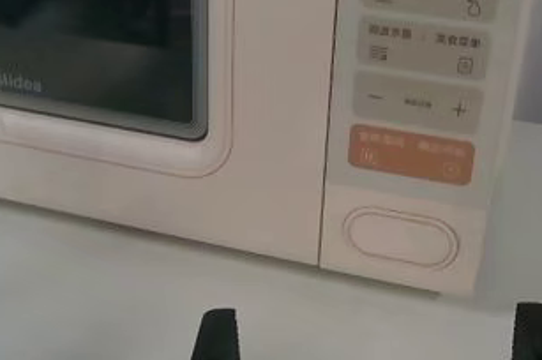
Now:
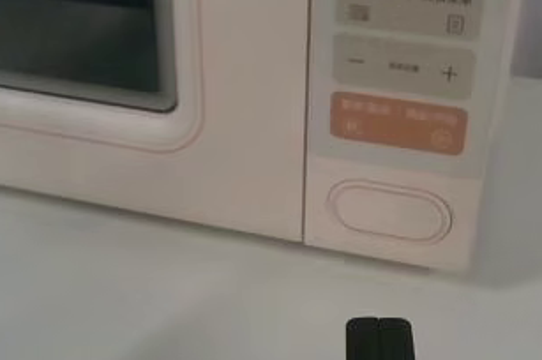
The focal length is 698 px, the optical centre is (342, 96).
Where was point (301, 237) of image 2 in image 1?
[317, 260]
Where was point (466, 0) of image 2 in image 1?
[475, 44]
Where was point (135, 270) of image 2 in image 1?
[161, 288]
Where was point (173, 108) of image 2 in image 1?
[203, 137]
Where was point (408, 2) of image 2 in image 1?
[423, 44]
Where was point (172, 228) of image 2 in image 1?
[195, 251]
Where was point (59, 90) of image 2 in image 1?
[98, 119]
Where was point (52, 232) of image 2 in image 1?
[83, 251]
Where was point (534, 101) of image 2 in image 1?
[535, 144]
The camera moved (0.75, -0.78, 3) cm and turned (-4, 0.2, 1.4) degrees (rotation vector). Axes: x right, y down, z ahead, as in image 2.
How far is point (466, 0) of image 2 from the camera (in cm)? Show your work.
In image 1: (475, 44)
Lens distortion: small
With the camera's turn undone = (475, 44) rotated by (4, -0.2, -1.4) degrees = (472, -9)
Shift in y = -9 - 0 = -9 px, too small to triangulate
Depth ≈ 27.3 cm
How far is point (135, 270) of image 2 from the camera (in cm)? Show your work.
In image 1: (161, 288)
Lens distortion: small
With the camera's turn undone = (161, 288) rotated by (4, -0.2, -1.4) degrees = (166, 241)
Shift in x = 166 - 135 = 31 px
Pixels from centre = 166 - 342 = -176 px
Depth = (focal length × move right - pixels from centre × move ahead) / shift = (698 × 0.75 - (-176) × 3) / 31 = (523.5 - (-528)) / 31 = 1051.5 / 31 = 33.9 cm
